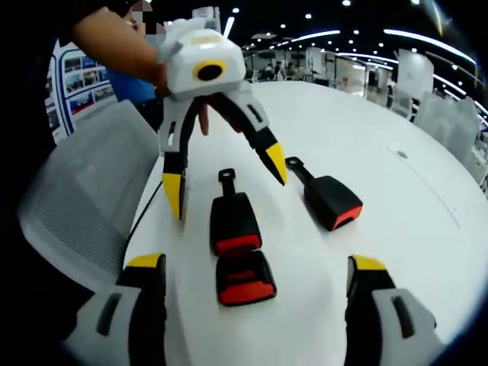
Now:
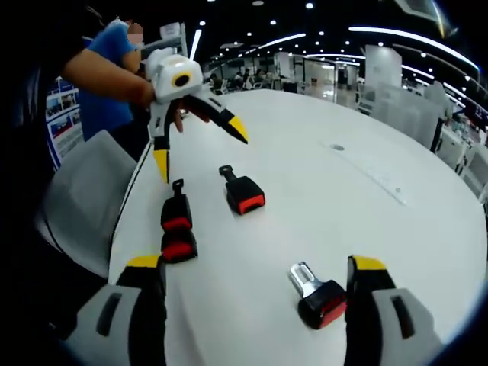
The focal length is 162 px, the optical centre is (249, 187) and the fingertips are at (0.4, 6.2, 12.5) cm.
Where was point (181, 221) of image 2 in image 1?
[250, 240]
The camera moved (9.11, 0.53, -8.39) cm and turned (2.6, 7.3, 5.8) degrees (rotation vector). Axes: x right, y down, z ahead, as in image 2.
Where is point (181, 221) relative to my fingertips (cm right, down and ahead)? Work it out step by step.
Same point in image 1: (250, 240)
Lens distortion: too large to triangulate
Depth by eye: about 23.0 cm
Right of the camera: about -10.5 cm
Down from the camera: about 5.3 cm
From the fingertips = (right, down, depth) - fingertips = (-10.5, 5.3, 23.0) - (0.4, 6.2, 12.5) = (-10.9, -0.9, 10.5) cm
Between the fingers? no
